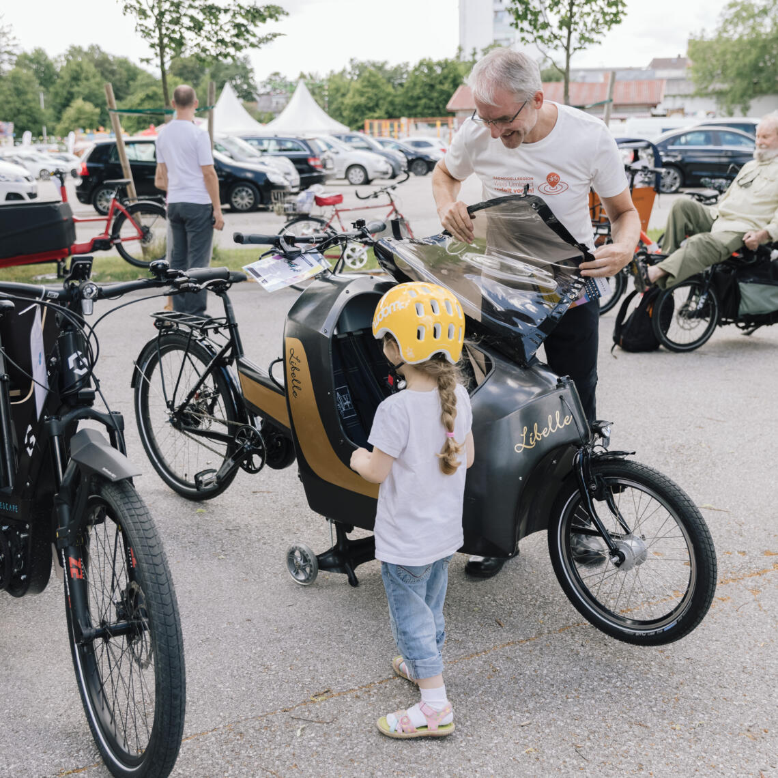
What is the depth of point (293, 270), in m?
3.229
